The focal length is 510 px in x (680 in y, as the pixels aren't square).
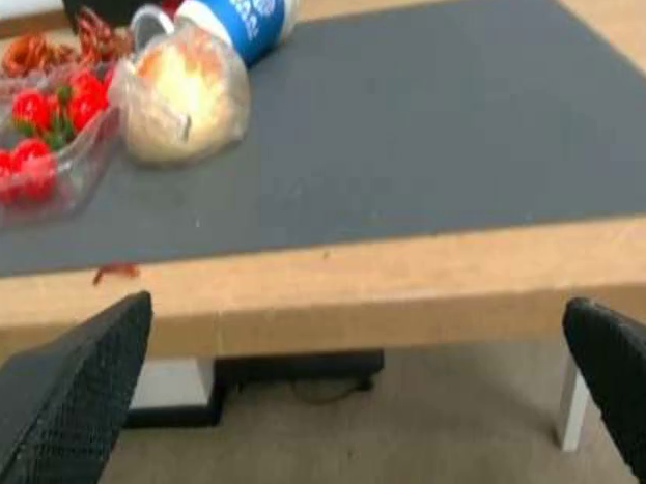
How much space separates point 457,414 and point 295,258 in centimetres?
95.6

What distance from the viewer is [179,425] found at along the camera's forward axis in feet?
3.802

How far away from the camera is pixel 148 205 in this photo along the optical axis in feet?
0.985

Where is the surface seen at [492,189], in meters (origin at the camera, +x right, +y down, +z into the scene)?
(0.083, -0.019, 0.252)

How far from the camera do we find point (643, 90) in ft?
1.000

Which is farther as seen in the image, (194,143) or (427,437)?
(427,437)

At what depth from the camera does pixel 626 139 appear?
0.267 m

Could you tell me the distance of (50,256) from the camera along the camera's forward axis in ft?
0.901

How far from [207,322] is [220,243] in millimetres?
46

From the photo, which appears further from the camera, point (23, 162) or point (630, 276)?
point (23, 162)

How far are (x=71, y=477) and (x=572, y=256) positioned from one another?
0.626 ft

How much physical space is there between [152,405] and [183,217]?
966 millimetres

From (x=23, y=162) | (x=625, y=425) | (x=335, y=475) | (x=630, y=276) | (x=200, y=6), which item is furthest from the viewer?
(x=335, y=475)

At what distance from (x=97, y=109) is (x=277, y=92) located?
0.138m

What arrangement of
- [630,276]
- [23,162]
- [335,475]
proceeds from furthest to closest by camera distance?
[335,475]
[23,162]
[630,276]

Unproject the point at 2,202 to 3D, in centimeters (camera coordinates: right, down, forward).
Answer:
(-20.3, -1.8, 31.3)

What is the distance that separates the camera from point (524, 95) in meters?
0.330

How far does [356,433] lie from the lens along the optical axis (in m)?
1.089

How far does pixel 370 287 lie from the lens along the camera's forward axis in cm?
21.2

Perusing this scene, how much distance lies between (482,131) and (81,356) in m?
0.263

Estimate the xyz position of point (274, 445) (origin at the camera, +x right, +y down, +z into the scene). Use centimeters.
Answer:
(-10.9, 33.9, 109.1)

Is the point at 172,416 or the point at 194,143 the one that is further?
the point at 172,416

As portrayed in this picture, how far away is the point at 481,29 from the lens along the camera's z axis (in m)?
0.453
